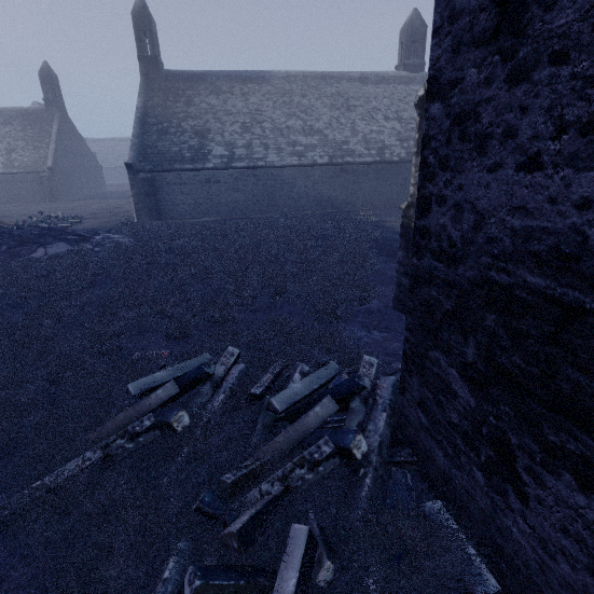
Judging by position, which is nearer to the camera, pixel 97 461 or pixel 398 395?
pixel 97 461

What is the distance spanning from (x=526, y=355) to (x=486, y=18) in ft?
6.84

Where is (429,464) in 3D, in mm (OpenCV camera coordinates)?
(1300, 1637, 3428)

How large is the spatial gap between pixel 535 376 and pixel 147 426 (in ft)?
11.5

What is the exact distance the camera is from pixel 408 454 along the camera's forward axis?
3.74 m

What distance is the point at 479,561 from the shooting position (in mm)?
2598

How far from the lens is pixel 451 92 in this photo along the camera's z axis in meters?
2.52

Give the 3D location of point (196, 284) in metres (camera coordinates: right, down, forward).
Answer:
(-2.79, -0.37, 9.57)

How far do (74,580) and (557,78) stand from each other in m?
4.37

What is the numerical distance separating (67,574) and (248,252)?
900 cm

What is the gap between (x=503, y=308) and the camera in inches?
87.9

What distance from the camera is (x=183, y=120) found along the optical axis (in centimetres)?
2138

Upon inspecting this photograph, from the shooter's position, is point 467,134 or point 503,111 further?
point 467,134

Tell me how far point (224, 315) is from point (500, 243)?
18.5 ft

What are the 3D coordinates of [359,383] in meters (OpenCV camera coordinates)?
(0.72, 0.99, 4.01)

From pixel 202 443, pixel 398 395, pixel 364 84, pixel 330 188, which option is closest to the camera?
pixel 202 443

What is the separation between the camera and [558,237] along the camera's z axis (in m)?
1.80

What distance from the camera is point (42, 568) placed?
2651mm

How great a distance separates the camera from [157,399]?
4111mm

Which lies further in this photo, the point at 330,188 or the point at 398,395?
the point at 330,188

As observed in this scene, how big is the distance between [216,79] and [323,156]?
986cm

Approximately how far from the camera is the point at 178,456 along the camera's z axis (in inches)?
141

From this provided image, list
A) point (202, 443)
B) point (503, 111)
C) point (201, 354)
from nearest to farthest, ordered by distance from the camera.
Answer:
point (503, 111)
point (202, 443)
point (201, 354)
